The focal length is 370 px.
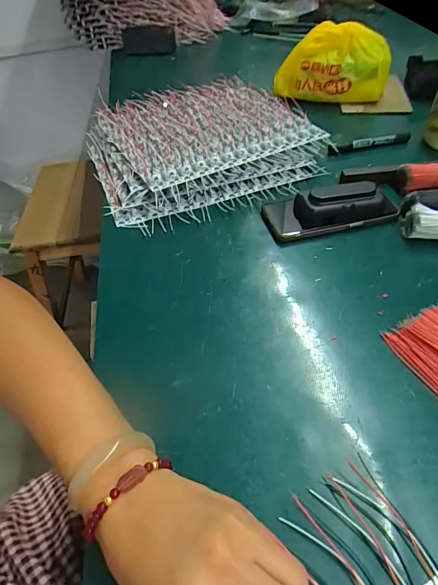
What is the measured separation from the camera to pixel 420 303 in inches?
14.50

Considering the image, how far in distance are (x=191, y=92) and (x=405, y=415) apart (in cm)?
60.4

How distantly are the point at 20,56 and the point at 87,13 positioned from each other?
1.019 feet

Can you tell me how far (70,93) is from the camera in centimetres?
114.3

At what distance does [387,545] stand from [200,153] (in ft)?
1.58

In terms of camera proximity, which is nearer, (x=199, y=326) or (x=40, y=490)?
(x=199, y=326)

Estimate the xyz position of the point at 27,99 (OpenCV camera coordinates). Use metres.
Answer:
(-0.619, -0.626, 1.190)

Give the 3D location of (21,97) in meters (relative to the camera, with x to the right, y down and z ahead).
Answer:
(-0.639, -0.629, 1.188)

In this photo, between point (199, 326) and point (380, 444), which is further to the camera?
point (199, 326)

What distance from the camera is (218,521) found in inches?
7.73

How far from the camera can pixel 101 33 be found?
0.95 meters

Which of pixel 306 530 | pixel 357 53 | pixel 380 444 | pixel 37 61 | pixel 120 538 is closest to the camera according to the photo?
pixel 120 538

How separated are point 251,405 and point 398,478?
0.390ft

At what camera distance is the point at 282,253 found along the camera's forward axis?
436 mm

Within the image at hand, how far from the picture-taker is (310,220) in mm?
451

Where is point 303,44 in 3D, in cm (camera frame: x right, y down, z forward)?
(14.7, -43.2, 64.0)

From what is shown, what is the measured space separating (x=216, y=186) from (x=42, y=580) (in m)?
0.47

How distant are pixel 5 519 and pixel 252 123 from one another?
591 mm

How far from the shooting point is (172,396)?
320mm

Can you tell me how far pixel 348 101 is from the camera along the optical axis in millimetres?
655

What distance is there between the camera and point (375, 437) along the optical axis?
29.1 centimetres

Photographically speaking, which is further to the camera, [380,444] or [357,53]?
[357,53]

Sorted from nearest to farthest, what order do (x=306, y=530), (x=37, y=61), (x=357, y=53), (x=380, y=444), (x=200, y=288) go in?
(x=306, y=530)
(x=380, y=444)
(x=200, y=288)
(x=357, y=53)
(x=37, y=61)
